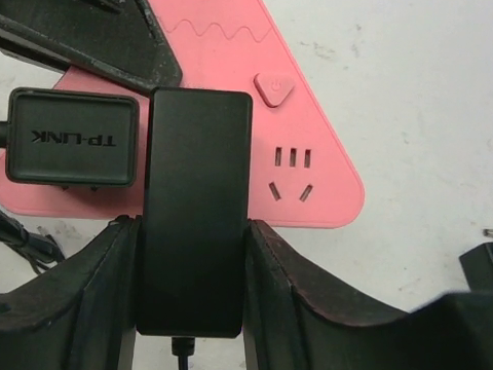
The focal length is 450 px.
<question>Turned upside down by a half turn, would the image show the TP-LINK adapter located at (72,138) in its right half?</question>
<answer>Yes</answer>
<question>If both were identical tools, which would look larger to this wrist camera, the black plug located at (195,192) or the pink socket located at (302,131)?</question>
<answer>The black plug</answer>
<question>Using column numbers that increase to the right, is the column of the TP-LINK adapter located at (72,138) the bigger number compared with the black plug located at (195,192)?</question>
<answer>No</answer>
<question>Which side of the pink socket located at (302,131), left or right as the camera sees it, would you poke so that it slides farther from the black plug located at (195,192)?</question>
<answer>Left</answer>
<question>If the image is read out row by row starting from the top, is the pink socket located at (302,131) reached after the black plug located at (195,192)?</question>
<answer>No</answer>
